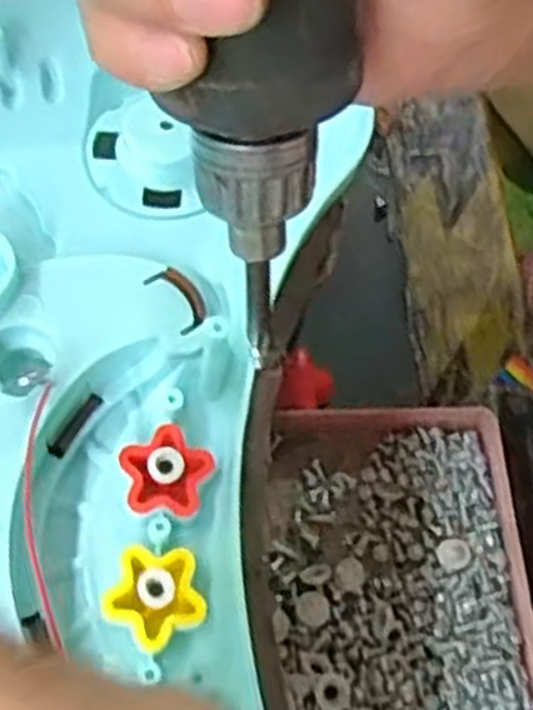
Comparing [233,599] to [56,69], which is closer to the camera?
[233,599]

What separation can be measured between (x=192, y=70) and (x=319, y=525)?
18.2 centimetres

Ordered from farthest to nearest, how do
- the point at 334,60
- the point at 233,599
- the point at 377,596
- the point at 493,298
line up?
the point at 493,298 → the point at 377,596 → the point at 233,599 → the point at 334,60

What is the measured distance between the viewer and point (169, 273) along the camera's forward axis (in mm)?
299

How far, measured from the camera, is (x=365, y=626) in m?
0.301

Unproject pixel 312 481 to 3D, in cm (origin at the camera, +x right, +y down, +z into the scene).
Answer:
(1.4, 4.0, 32.1)

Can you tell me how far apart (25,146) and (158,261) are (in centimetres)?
6.8

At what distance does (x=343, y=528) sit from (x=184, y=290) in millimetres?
89

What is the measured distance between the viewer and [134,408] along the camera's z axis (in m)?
0.298

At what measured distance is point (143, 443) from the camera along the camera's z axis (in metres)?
0.287

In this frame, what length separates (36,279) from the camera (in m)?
0.295

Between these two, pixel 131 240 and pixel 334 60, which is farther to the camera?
pixel 131 240

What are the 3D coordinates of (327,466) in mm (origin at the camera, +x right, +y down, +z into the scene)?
(19, 35, 324)

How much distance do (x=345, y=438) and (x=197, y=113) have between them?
0.552 ft

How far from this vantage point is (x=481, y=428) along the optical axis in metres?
0.324

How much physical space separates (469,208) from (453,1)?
19.6cm

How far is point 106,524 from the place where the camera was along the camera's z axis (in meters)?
0.282

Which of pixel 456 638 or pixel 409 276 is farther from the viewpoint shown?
pixel 409 276

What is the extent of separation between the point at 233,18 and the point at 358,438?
0.632 ft

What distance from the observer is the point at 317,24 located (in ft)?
0.547

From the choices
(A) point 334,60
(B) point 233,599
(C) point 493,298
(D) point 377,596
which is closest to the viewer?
(A) point 334,60

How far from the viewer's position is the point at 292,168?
195 millimetres

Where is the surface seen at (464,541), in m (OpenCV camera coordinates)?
(0.060, 0.056, 0.311)
